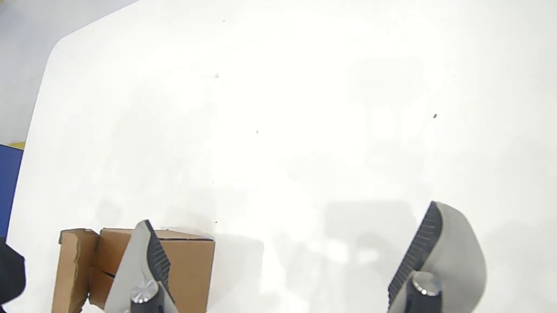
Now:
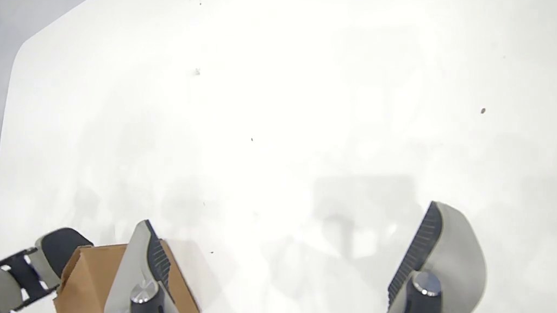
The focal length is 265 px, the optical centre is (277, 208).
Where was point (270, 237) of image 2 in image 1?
[274, 236]
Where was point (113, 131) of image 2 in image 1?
[140, 133]
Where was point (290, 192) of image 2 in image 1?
[295, 198]
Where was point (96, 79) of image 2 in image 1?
[128, 86]
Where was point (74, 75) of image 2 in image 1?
[107, 79]
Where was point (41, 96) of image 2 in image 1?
[73, 95]
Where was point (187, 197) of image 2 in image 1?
[203, 196]
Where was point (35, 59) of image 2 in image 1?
[70, 61]
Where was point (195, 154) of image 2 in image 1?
[213, 159]
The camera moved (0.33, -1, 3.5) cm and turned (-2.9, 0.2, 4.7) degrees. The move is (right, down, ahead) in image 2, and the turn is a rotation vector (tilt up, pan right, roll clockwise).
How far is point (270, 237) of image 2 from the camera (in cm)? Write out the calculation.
Match in image 1: (274, 236)
Lens distortion: small
Corrected for the turn = (274, 236) rotated by (2.9, -0.2, -4.7) degrees = (275, 223)
Parallax in y = 223 - 237 = -14 px
Pixels from centre = 223 - 208 = 15 px
Depth = (focal length * move down - pixels from centre * move ahead) / parallax = (265 * (-1) - 15 * 3.5) / (-14) = (-265 - 52.5) / (-14) = -317.5 / (-14) = 22.7 cm
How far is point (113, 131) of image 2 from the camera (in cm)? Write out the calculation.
Match in image 1: (140, 133)
Lens distortion: too large to triangulate
Depth by eye ~ 31.9 cm
